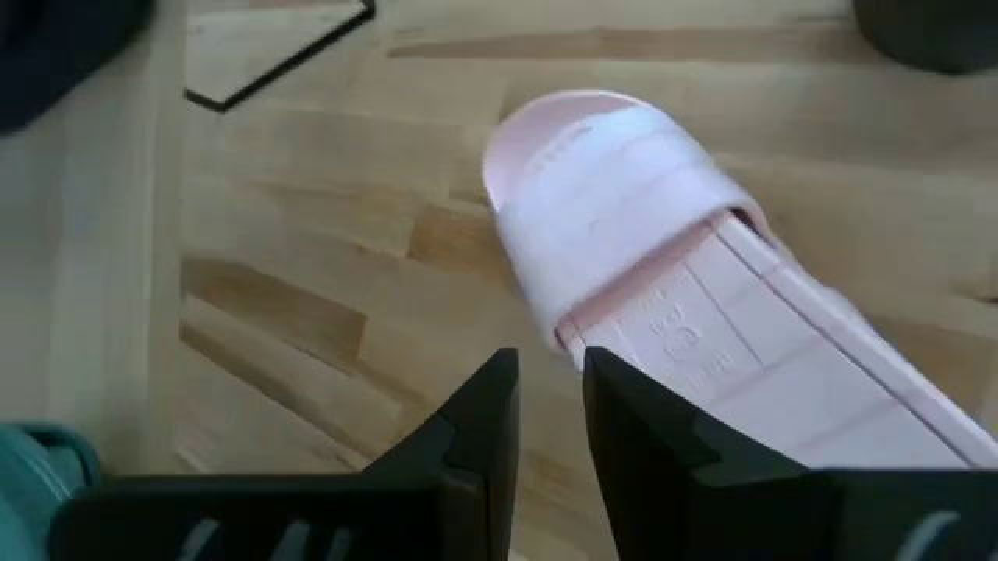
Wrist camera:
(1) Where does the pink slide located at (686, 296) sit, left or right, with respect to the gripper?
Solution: Right
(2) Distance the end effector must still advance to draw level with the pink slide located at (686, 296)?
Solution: 7.8 centimetres
